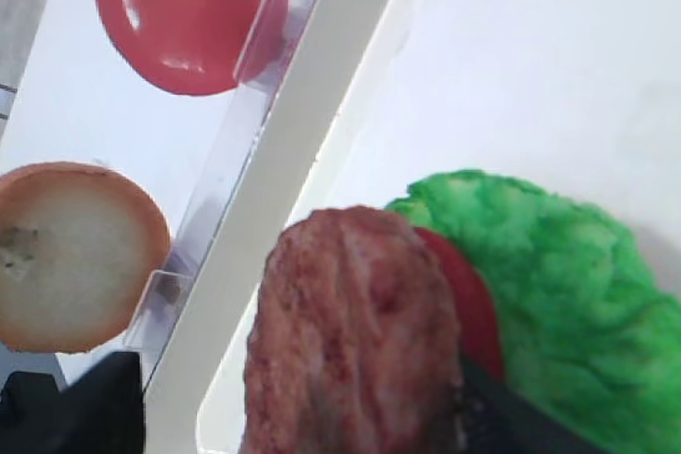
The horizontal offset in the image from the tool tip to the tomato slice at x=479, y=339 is 4.5 cm right.
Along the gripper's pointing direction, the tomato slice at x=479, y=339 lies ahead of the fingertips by 1.7 cm.
